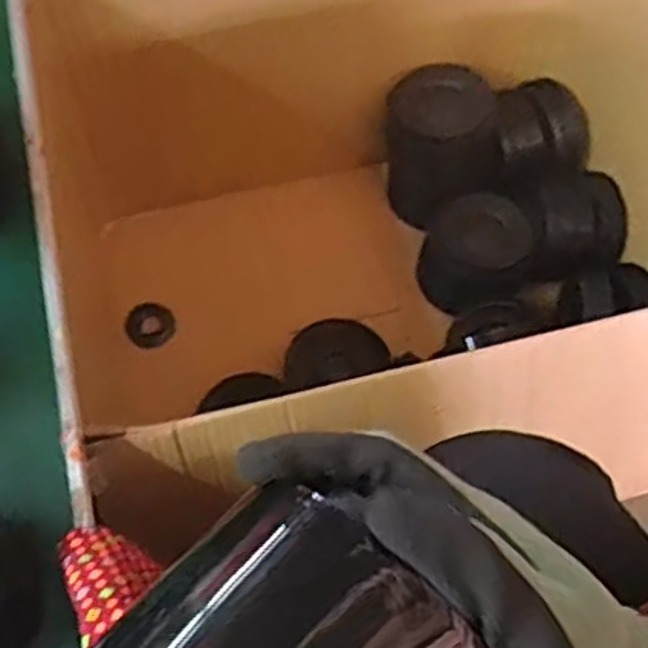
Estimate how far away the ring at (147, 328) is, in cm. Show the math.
Edge pixels: (124, 325), (176, 325)
True size ≈ 6.4 cm
Size in the image = 176 - 124 = 52 px
Focal length ≈ 850 px
Distance = focal length × true size / size in the image = 850 × 6.4 / 52 = 104.6 cm
